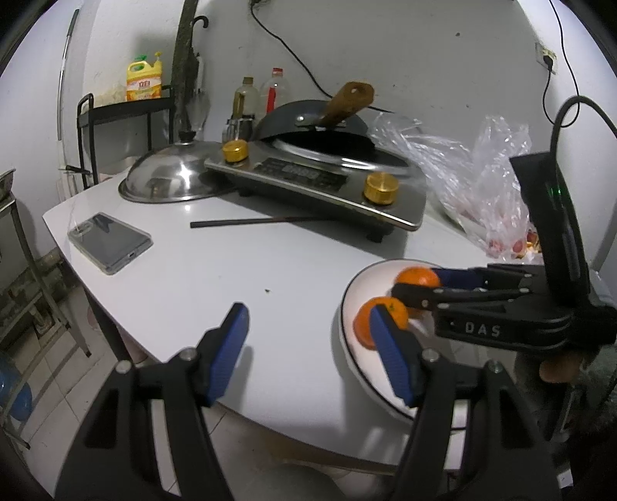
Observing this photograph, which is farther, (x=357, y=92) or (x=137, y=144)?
(x=137, y=144)

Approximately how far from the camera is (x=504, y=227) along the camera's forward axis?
0.33 m

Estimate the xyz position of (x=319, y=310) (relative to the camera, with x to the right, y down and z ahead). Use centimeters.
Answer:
(1.1, 5.4, 20.3)

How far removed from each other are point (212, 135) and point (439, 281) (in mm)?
931

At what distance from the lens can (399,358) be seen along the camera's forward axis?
72mm

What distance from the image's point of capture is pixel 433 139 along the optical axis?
446 millimetres

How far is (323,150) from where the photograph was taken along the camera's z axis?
349 mm

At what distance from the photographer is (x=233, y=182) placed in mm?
358

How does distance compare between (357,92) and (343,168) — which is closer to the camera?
(357,92)

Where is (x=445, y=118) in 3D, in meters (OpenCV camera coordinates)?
(0.398, -0.376, 0.517)

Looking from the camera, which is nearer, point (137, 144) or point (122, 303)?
point (122, 303)

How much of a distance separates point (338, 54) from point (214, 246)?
2.210ft

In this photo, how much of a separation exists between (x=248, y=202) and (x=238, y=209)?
0.098ft

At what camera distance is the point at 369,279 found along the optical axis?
204 mm

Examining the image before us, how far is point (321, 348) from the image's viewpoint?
0.17 metres

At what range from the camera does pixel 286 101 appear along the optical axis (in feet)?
2.03

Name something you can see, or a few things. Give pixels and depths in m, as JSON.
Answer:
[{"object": "smaller orange", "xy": [362, 320], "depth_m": 0.160}, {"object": "plate", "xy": [354, 370], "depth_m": 0.127}, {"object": "held orange", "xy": [418, 277], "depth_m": 0.181}]

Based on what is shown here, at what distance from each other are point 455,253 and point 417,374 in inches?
13.28
